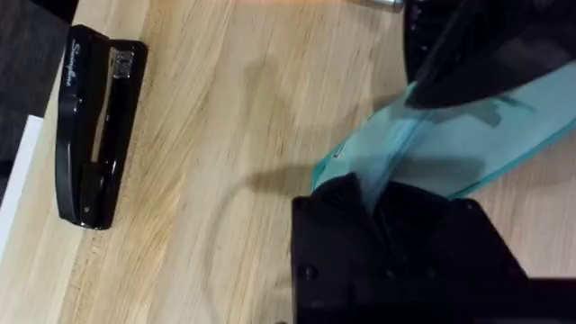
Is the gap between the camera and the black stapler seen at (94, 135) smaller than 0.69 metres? yes
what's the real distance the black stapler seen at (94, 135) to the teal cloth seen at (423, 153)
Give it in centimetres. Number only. 27.1
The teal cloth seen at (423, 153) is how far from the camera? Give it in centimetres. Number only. 18.2
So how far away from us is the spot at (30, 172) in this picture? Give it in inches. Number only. 13.7
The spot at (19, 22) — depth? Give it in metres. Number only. 1.536
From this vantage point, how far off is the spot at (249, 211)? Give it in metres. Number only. 0.287
